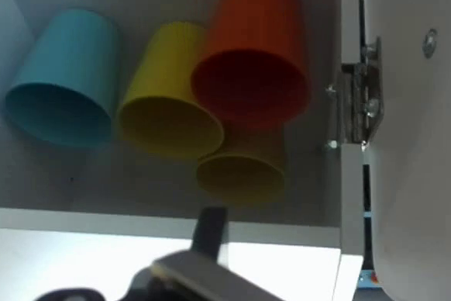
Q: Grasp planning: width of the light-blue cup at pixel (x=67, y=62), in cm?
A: Approx. 6.6 cm
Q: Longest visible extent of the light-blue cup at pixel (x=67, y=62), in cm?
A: Approx. 10.3 cm
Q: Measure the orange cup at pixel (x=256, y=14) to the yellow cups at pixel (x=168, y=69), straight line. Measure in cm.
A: Approx. 8.0 cm
